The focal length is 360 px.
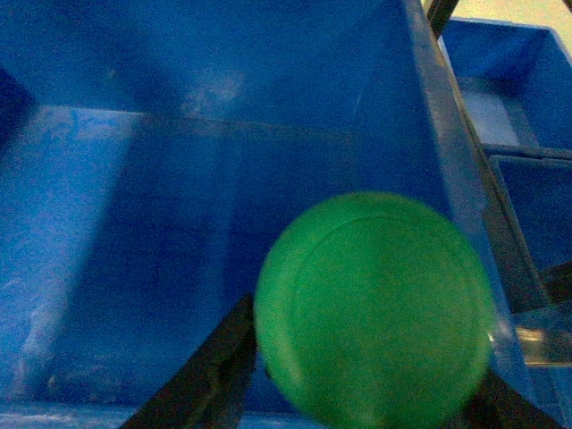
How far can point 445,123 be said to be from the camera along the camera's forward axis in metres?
0.210

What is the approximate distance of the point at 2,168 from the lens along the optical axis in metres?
0.371

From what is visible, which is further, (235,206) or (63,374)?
(235,206)

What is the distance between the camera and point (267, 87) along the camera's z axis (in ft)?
1.260

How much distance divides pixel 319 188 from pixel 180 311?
0.610 feet

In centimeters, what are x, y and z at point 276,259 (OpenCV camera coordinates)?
(-0.3, 0.8, 6.9)

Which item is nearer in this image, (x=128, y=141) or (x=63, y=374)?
(x=63, y=374)

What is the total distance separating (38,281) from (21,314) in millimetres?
29

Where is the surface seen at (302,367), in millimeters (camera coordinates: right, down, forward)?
(2, 27, 64)

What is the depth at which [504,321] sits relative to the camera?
0.148 meters

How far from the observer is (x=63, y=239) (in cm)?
33.3

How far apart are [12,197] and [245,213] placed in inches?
9.09

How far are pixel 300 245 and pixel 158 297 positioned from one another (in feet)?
0.914

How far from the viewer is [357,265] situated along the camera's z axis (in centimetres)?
6.5

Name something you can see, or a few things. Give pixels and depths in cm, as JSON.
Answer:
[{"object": "green button", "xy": [375, 308], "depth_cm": 6.4}, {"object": "large blue container", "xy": [135, 224], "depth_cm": 34.6}]

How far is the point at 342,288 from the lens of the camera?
0.213ft

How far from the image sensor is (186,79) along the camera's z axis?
38.2 cm

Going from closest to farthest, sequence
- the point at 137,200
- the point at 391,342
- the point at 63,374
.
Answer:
the point at 391,342
the point at 63,374
the point at 137,200
